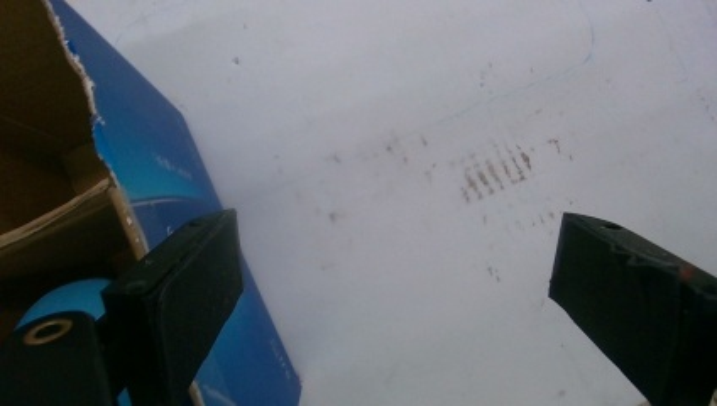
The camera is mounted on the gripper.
Q1. Pixel 256,229 to pixel 648,203, how far (mm)?
A1. 360 millimeters

Q2. Work out how far pixel 572,163 is from the camera's viewpoint. Report lengths in mm.
A2. 337 millimeters

Q3. what's the real distance pixel 653,183 to pixel 572,163
Report lengths in mm.
A3. 84 millimeters

Q4. Looking at this photo, what's the depth of pixel 256,229 (mm)?
A4. 304 millimeters

